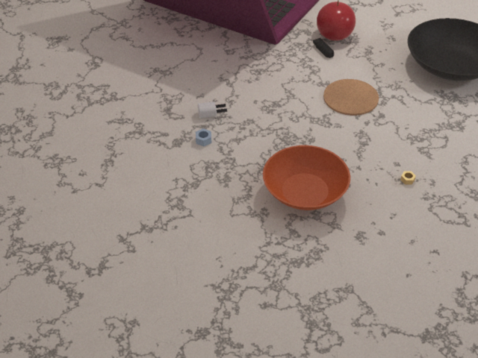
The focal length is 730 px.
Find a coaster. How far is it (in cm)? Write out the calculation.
Pixel: (351, 97)
Edge pixels: (323, 97), (378, 97)
Size in pixels = 378 - 323 = 55 px
Real size ≈ 9.5 cm
Depth = focal length * real size / size in pixels = 730 * 9.5 / 55 = 126.1 cm
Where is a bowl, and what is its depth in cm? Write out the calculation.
Pixel: (306, 177)
Edge pixels: (263, 177), (349, 177)
Size in pixels = 349 - 263 = 86 px
Real size ≈ 13.0 cm
Depth = focal length * real size / size in pixels = 730 * 13.0 / 86 = 110.3 cm
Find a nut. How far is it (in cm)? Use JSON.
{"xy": [203, 134], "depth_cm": 120.4}
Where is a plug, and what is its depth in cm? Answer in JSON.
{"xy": [210, 110], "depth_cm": 122.7}
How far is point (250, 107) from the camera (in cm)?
126.1
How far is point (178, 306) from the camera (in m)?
0.975
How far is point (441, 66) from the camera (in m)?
1.331
